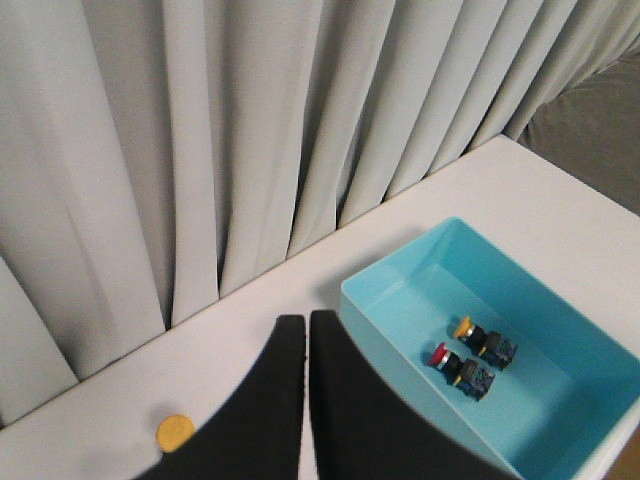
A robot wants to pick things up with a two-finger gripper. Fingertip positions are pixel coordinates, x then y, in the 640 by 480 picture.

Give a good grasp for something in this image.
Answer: [[424, 362], [491, 393]]

